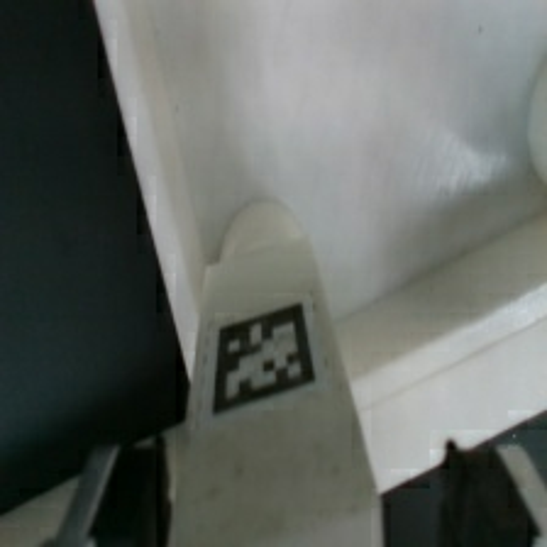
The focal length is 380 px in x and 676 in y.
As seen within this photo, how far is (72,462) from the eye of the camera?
0.502ft

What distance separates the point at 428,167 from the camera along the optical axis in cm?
13.8

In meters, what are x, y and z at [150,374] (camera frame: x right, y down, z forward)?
(-0.049, 0.023, 0.148)

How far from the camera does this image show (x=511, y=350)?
12.5 cm

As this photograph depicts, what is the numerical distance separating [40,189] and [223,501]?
4.10 inches

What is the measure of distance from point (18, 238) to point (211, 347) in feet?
0.286

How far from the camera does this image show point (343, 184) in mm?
137

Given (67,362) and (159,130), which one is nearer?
(159,130)

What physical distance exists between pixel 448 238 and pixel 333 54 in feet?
0.192

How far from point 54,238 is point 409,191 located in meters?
0.125

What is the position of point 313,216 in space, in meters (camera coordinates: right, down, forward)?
(0.013, -0.011, 0.139)

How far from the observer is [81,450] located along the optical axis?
15.2 centimetres

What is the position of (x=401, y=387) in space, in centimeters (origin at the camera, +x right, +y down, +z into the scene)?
(4.0, 2.2, 12.6)

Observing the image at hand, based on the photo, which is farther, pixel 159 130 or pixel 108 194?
pixel 108 194

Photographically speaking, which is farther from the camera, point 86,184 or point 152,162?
point 86,184

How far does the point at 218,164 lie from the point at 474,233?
95 millimetres

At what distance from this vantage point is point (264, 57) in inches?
4.96

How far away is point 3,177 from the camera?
0.129m

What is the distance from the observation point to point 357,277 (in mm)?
145

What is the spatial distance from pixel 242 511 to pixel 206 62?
3.50 inches

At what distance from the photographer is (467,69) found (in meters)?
0.132
